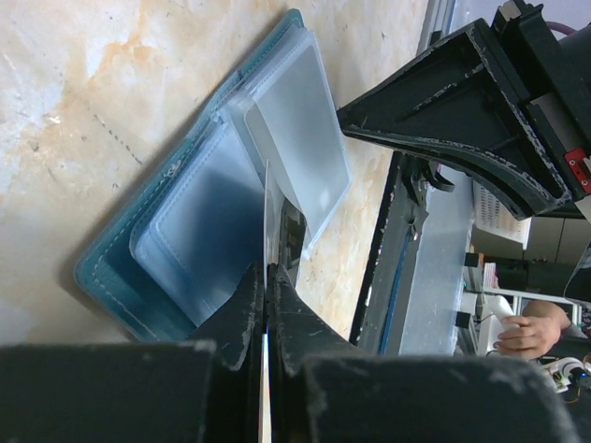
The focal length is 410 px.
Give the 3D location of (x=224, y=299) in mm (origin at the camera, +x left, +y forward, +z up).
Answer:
(26, 143, -28)

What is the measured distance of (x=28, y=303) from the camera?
9.7 cm

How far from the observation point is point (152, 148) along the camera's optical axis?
0.129 m

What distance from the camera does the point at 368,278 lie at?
34.1 cm

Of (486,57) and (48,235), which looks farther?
(486,57)

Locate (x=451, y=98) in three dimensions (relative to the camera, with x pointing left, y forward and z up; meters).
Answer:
(-0.082, 0.219, 0.065)

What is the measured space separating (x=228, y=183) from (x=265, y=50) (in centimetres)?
6.4

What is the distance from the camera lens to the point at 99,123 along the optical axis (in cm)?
11.1

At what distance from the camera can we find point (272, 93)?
0.164m

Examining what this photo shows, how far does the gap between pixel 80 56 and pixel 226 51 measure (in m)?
0.065

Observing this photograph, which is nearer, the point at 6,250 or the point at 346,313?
the point at 6,250

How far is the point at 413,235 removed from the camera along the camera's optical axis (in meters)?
0.424

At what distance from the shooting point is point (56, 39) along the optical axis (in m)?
0.098

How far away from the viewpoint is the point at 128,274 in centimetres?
11.5

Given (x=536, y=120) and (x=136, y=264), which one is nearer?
(x=136, y=264)

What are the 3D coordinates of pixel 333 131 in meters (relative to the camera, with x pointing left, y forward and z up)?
(-0.018, 0.204, 0.045)

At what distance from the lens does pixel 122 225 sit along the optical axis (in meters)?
0.113

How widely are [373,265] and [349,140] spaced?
12.0 centimetres

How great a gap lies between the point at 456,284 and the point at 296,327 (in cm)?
74.6

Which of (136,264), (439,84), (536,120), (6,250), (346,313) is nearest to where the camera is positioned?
(6,250)

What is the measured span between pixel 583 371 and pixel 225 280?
3.155 feet

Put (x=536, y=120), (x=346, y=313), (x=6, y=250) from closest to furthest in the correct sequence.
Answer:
1. (x=6, y=250)
2. (x=536, y=120)
3. (x=346, y=313)

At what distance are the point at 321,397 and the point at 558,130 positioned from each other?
207 mm
